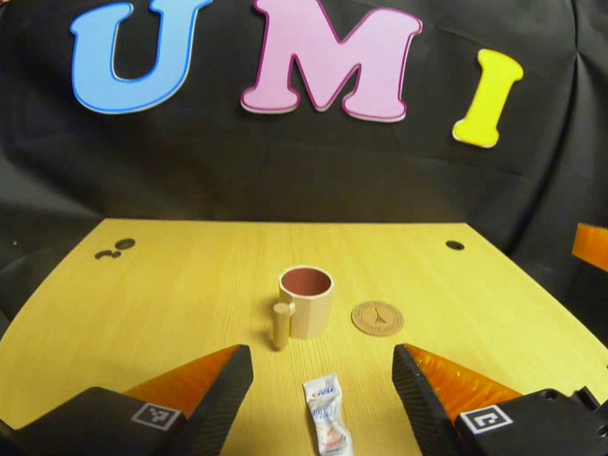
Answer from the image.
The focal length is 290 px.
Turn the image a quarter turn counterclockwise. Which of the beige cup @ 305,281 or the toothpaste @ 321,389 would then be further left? the beige cup
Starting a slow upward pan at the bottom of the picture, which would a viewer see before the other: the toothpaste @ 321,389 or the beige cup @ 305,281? the toothpaste
